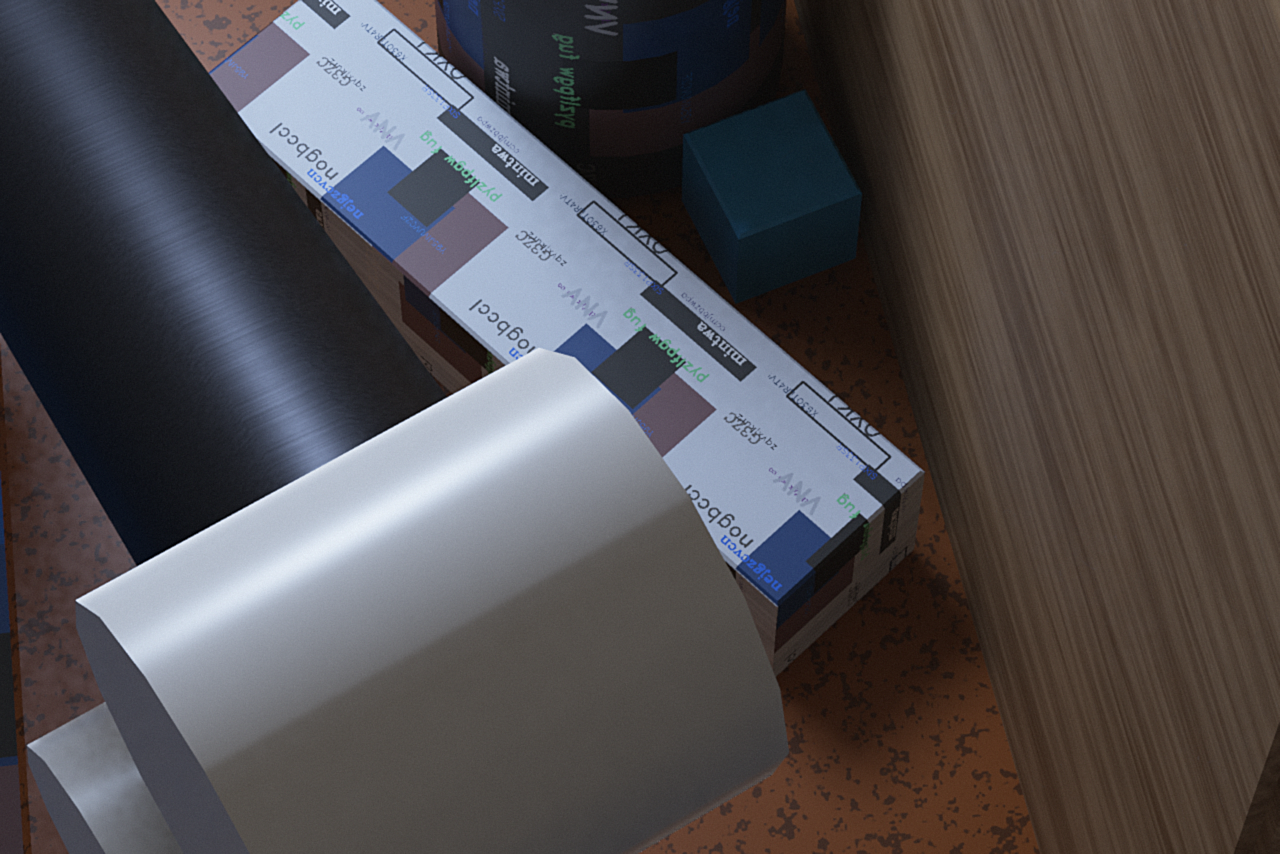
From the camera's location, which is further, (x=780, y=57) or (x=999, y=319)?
(x=780, y=57)

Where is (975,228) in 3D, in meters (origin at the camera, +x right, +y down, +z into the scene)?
(0.067, -0.040, 0.813)

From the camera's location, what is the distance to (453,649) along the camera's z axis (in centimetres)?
51.0

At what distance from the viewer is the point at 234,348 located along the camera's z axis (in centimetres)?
56.7

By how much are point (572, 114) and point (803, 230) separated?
5.9cm

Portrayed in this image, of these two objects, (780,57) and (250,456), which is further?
(780,57)

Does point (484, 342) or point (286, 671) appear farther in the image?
point (484, 342)

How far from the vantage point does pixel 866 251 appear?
94.4 cm

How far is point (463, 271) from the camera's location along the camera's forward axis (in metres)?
0.90

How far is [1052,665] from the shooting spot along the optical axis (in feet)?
2.69

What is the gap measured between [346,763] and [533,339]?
0.39 m

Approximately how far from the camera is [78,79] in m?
0.63

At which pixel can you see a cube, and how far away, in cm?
[770,195], 91.6 cm

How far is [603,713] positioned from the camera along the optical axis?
0.52 metres

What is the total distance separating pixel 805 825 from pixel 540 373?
0.36 metres

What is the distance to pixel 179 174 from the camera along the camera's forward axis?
603mm

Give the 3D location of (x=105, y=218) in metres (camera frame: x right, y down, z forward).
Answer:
(-0.079, -0.031, 0.599)

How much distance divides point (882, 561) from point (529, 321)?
0.09 meters
